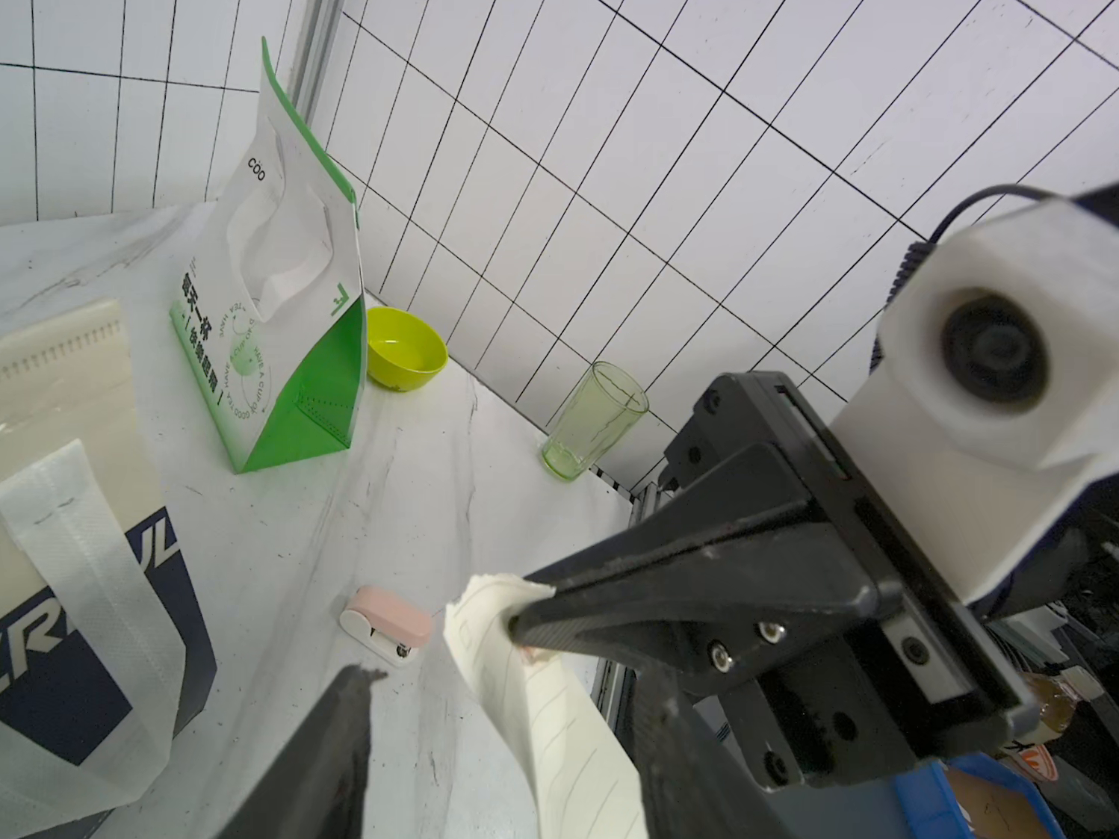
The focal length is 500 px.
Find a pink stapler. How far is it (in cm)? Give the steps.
Position in the image: (384, 621)
Edge pixels: (351, 598), (421, 647)
Span in the image = sqrt((421 - 351)**2 + (647 - 598)**2) = 85 px
Physical span ~ 6.4 cm
Distance from the camera = focal length * physical span / span in the image = 500 * 6.4 / 85 = 37.6 cm
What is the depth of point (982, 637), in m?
0.12
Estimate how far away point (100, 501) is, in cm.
17.1
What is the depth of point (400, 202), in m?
0.74
